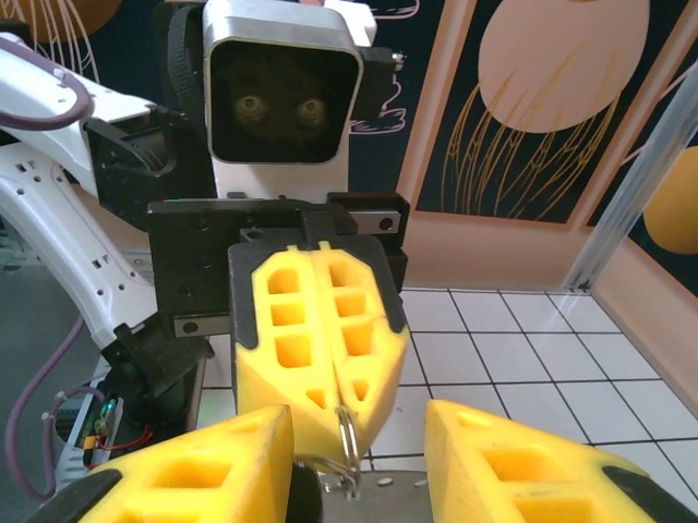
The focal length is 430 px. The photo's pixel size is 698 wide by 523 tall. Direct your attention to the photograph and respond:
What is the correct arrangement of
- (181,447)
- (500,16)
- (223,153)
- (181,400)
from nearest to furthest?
1. (181,447)
2. (223,153)
3. (181,400)
4. (500,16)

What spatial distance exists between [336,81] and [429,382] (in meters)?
0.54

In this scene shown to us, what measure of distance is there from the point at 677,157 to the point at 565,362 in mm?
398

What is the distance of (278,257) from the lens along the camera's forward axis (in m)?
0.14

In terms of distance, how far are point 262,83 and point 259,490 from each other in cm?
10.1

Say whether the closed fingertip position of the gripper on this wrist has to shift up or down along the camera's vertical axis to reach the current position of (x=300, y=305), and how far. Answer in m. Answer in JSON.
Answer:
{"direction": "up", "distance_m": 0.023}

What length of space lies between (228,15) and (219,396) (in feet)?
1.62

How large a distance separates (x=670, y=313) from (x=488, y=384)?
0.37 m

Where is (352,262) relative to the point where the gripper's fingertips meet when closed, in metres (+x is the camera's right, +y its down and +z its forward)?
(-0.001, -0.036, 0.048)

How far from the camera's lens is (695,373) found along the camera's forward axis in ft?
2.22

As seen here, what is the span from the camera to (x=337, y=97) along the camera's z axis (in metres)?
0.13

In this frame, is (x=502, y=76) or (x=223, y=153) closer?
(x=223, y=153)

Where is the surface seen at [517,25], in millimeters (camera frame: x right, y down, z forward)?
(234, -334, 592)

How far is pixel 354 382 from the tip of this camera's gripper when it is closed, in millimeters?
22

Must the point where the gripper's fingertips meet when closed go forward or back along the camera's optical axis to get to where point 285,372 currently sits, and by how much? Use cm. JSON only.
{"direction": "forward", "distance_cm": 1.9}

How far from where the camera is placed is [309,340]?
121mm

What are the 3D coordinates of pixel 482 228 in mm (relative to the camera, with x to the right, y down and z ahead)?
(248, -70, 798)

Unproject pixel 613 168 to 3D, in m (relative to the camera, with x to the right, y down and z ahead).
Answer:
(0.470, -0.174, 0.758)

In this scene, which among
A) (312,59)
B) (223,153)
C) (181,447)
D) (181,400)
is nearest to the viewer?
(181,447)

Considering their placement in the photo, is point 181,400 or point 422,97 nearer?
point 181,400

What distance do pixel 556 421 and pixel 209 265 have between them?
57.9cm

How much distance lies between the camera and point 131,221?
0.858ft

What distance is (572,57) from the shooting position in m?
0.63

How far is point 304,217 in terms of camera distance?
0.15 metres

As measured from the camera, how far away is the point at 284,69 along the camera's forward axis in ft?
0.38

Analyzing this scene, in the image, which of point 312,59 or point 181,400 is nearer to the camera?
point 312,59

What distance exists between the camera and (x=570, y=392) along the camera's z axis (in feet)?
2.06
